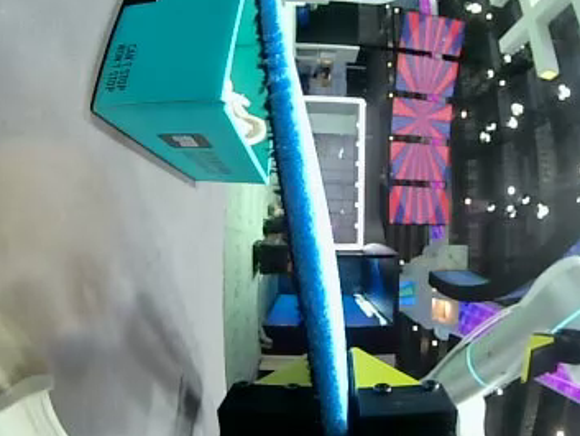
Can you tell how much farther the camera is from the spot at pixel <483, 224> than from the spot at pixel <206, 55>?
Along the optical axis, the spot at pixel <483, 224> is offset behind the spot at pixel <206, 55> by 5.67 meters.

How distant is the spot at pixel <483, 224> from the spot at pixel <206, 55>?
The estimated distance from the spot at pixel <483, 224> to the spot at pixel <206, 55> is 6.82 meters.

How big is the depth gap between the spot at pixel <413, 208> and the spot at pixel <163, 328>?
Behind the spot at pixel <163, 328>, at a greater camera distance, sits the spot at pixel <413, 208>, by 6.16 meters.

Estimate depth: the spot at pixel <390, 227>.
From the viewpoint of this photo, the spot at pixel <390, 227> is 6.80 meters away.

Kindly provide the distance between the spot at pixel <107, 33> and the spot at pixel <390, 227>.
From the spot at pixel <107, 33> to the spot at pixel <390, 227> it is 6.89 meters.

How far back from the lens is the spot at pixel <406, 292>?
From the lens, the spot at pixel <406, 292> is about 6.73 meters away.

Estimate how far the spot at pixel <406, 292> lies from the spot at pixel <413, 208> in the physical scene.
A string stretched from the spot at pixel <413, 208> to the spot at pixel <406, 292> would measure 1.73 meters.

